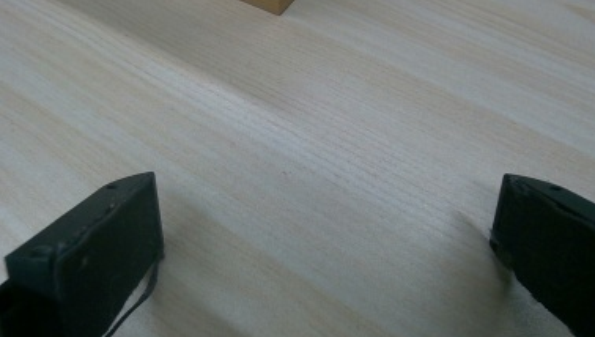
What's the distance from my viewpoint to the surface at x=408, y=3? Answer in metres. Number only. 0.143
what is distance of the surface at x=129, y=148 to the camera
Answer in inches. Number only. 4.5
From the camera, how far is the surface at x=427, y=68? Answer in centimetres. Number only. 12.8
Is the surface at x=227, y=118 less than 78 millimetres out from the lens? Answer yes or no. No.
